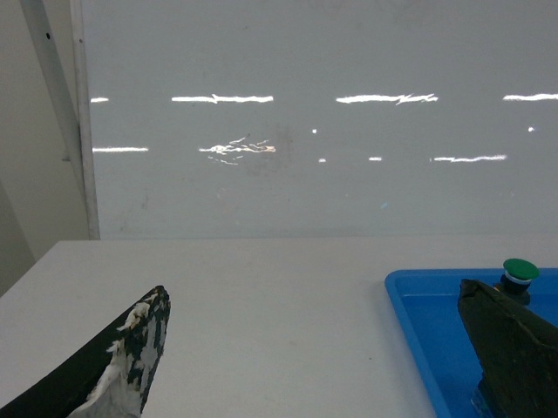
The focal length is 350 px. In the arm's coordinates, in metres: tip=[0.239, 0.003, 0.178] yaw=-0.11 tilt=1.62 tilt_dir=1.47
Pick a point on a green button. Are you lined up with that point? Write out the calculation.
Green button: pixel (520, 269)
Where the gripper would land if it went straight down: below the image
Error right in the image ≈ 0.272 m
Error up in the image ≈ 0.264 m
Image right, in the arm's axes = (cos(yaw), sin(yaw)) = (cos(-0.11), sin(-0.11)) = (0.994, -0.110)
Image up, in the arm's axes = (-sin(yaw), cos(yaw)) = (0.110, 0.994)
Move = error right × image right + error up × image up = 0.272 × (0.994, -0.110) + 0.264 × (0.110, 0.994) = (0.299, 0.232) m
New position = tip + move = (0.239, 0.003) + (0.299, 0.232) = (0.538, 0.235) m
Length of the move = √(0.299² + 0.232²) = 0.378 m
Lined up (within 0.02 m)? 0.378 ≥ 0.02, so no
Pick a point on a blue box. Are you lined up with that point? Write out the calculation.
Blue box: pixel (418, 314)
Where the gripper would land if it went straight down: below the image
Error right in the image ≈ 0.164 m
Error up in the image ≈ 0.272 m
Image right, in the arm's axes = (cos(yaw), sin(yaw)) = (cos(-0.11), sin(-0.11)) = (0.994, -0.110)
Image up, in the arm's axes = (-sin(yaw), cos(yaw)) = (0.110, 0.994)
Move = error right × image right + error up × image up = 0.164 × (0.994, -0.110) + 0.272 × (0.110, 0.994) = (0.193, 0.252) m
New position = tip + move = (0.239, 0.003) + (0.193, 0.252) = (0.432, 0.255) m
Length of the move = √(0.193² + 0.252²) = 0.317 m
Lined up (within 0.02 m)? 0.317 ≥ 0.02, so no
